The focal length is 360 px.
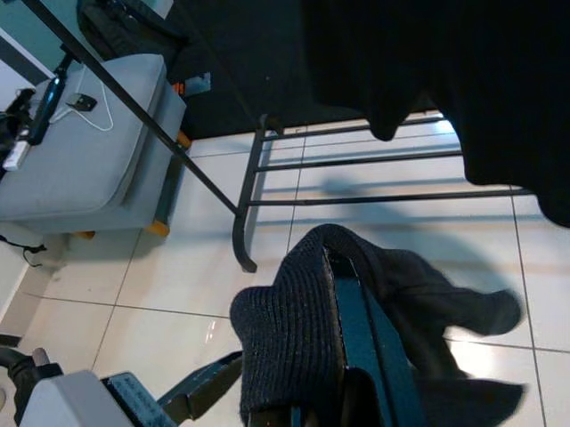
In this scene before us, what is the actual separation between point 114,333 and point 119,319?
1.58 inches

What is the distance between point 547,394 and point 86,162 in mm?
1122

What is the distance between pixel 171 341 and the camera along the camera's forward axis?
1003 millimetres

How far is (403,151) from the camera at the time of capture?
100.5 centimetres

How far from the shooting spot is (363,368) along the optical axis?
0.065 m

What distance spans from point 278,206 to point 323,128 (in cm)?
30.1

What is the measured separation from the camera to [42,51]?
1.239 metres

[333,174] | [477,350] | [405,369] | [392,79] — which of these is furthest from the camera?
[333,174]

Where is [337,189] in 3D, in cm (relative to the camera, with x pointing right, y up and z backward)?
(15.1, 5.3, -102.6)

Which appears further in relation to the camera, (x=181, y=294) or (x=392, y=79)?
(x=181, y=294)

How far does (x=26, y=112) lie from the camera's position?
105.4 centimetres

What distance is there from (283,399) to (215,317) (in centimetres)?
98.2

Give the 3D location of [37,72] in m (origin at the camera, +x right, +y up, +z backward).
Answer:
(-0.843, 0.460, -1.216)

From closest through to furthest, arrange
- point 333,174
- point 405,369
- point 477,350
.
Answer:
point 405,369 → point 477,350 → point 333,174

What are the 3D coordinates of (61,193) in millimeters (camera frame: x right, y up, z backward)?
(-550, 34, -876)

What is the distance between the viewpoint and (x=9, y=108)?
1.035m

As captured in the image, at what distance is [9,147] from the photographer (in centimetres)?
96.8

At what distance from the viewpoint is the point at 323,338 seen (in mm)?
69

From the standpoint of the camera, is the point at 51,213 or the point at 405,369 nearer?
the point at 405,369

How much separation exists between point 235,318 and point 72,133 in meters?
1.065

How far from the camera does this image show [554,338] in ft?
2.322

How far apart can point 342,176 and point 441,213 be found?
28.8cm

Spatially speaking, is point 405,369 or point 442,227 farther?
point 442,227
